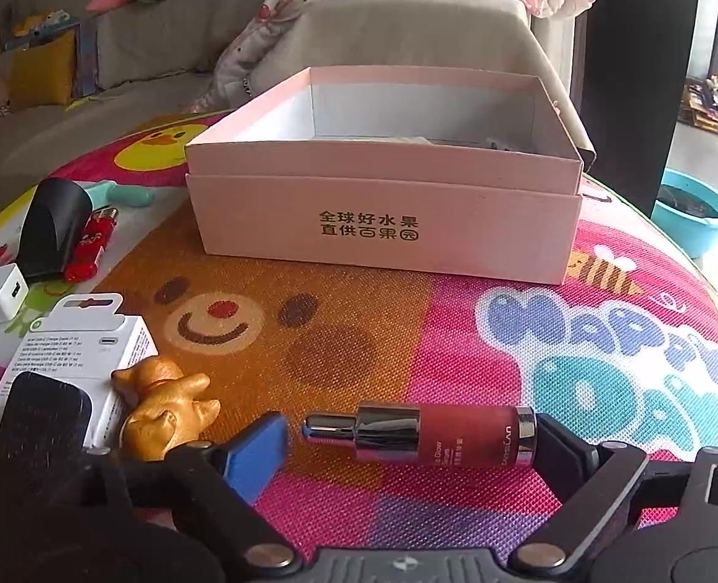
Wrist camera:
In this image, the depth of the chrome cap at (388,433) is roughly 13.1 centimetres.
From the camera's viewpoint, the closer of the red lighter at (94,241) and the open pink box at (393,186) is the open pink box.
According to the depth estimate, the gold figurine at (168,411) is 13.7 centimetres from the camera.
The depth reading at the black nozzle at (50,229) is 25.1 centimetres.
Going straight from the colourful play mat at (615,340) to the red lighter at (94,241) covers 30.8 centimetres.
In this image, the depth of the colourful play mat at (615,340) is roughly 18.5 centimetres.
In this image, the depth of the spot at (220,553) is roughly 5.7 centimetres.
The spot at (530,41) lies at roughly 39.3 centimetres from the camera.
